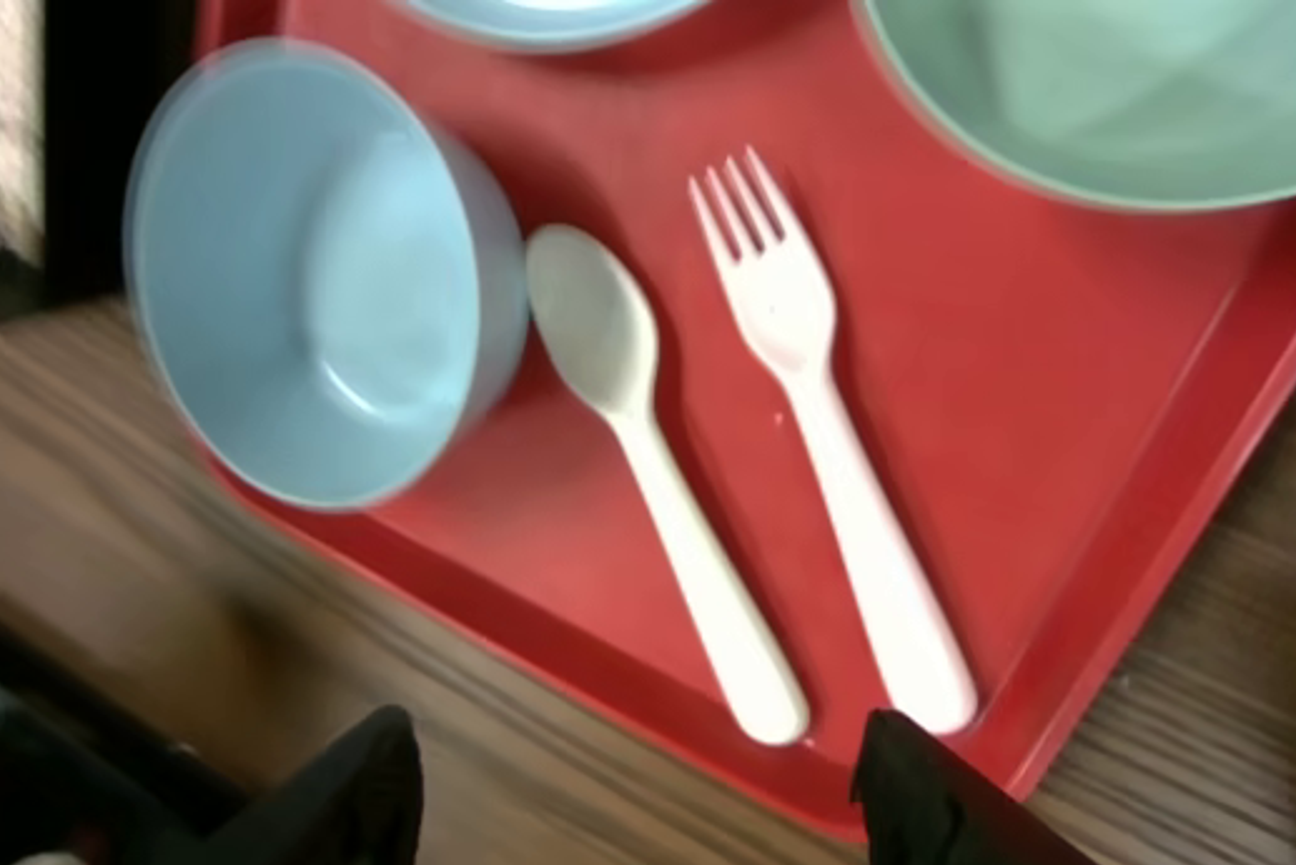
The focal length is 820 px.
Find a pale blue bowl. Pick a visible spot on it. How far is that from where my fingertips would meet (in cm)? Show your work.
Where the fingertips would meet: at (636, 748), depth: about 9.5 cm
Pale blue bowl: at (327, 246), depth: about 26.2 cm
Forward = object depth - fingertip depth = 26.2 - 9.5 = 16.7 cm
Right of the fingertips: about -10.0 cm
Down from the fingertips: about -10.0 cm
Total distance = sqrt(forward^2 + right^2 + down^2) = sqrt(16.7^2 + (-10.0)^2 + (-10.0)^2) = 21.9 cm
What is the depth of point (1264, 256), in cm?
17.2
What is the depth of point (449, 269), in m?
0.247
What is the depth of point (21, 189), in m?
0.306
